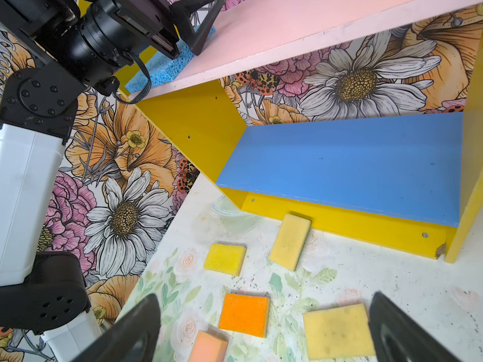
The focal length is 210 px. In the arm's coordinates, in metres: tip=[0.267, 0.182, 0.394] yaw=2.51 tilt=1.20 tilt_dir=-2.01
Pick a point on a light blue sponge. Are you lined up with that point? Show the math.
Light blue sponge: at (165, 68)
Where the gripper would land if lowered straight down: (363, 353)
Error right in the picture ≈ -0.131 m
Error up in the picture ≈ 0.279 m
Picture right, in the arm's axes = (cos(yaw), sin(yaw)) = (cos(2.51), sin(2.51)) = (-0.807, 0.590)
Picture up, in the arm's axes = (-sin(yaw), cos(yaw)) = (-0.590, -0.807)
Move = error right · picture right + error up · picture up = -0.131 · (-0.807, 0.590) + 0.279 · (-0.590, -0.807) = (-0.059, -0.302) m
Goal = tip + move = (0.267, 0.182) + (-0.059, -0.302) = (0.208, -0.120) m
Distance to move = √((-0.059)² + (-0.302)²) = 0.308 m
Lined up (within 0.02 m)? 0.308 ≥ 0.02, so no
